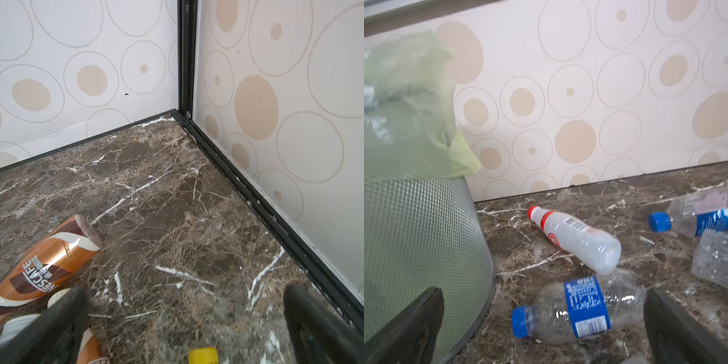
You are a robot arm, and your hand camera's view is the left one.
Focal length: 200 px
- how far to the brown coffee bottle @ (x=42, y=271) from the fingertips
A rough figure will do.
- around 9 inches
